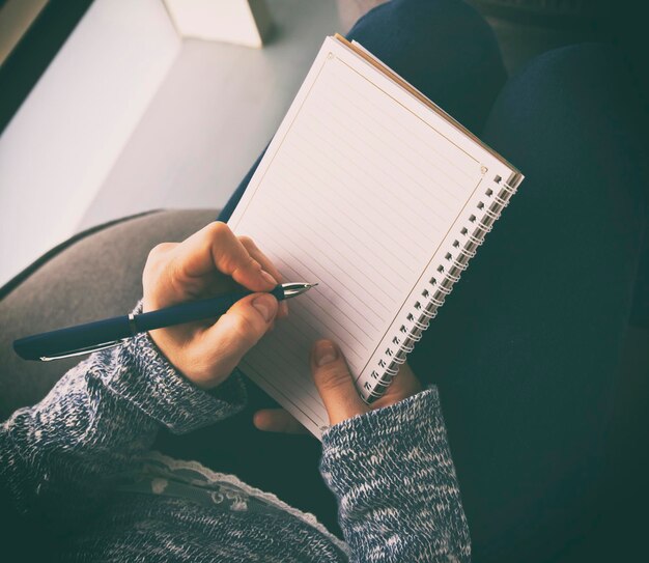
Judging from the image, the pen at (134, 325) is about 0.147 m long.
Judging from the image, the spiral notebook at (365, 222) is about 0.191 m long.
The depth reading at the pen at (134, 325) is 0.310 m.
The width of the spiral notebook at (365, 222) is 0.125 m.
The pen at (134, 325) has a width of 0.009 m.
